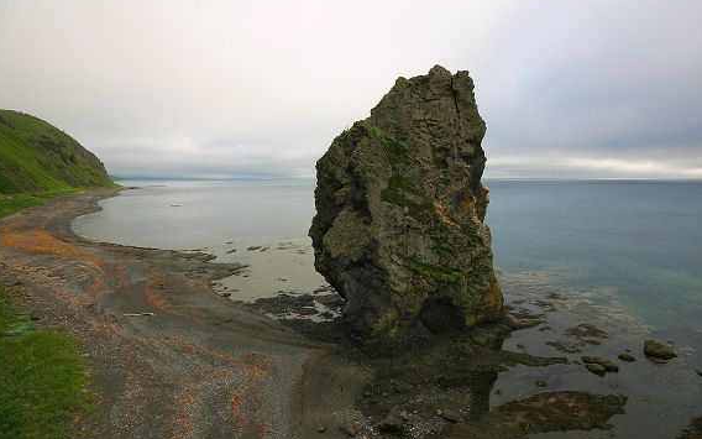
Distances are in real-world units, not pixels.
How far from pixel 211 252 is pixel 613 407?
6106 centimetres

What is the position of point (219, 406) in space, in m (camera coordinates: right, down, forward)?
(-7.33, 10.39, 21.53)

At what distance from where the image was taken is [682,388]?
85.1ft

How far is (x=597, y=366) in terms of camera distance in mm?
28041

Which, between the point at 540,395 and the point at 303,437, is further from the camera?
the point at 540,395

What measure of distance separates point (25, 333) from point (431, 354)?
28.7 meters

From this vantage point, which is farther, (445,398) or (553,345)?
(553,345)

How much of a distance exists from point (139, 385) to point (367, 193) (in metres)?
19.8

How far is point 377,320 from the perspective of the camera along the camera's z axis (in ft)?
94.1

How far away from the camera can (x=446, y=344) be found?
1199 inches

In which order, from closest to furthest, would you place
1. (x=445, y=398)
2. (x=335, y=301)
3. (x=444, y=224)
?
(x=445, y=398) < (x=444, y=224) < (x=335, y=301)

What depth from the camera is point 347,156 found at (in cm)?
3448

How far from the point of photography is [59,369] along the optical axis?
22.7 meters

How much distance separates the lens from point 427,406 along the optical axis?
22985 mm

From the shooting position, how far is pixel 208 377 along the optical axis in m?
24.4

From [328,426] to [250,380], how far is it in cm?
640

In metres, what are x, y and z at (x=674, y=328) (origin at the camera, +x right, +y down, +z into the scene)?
(31.10, 10.44, 37.08)

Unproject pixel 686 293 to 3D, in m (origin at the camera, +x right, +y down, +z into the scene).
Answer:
(42.57, 9.38, 48.85)

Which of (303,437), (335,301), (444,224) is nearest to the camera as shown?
(303,437)

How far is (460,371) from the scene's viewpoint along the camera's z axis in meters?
27.2

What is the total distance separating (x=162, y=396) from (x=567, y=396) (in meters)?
24.7

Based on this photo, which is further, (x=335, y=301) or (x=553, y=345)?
(x=335, y=301)

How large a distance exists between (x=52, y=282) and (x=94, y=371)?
22.4 meters
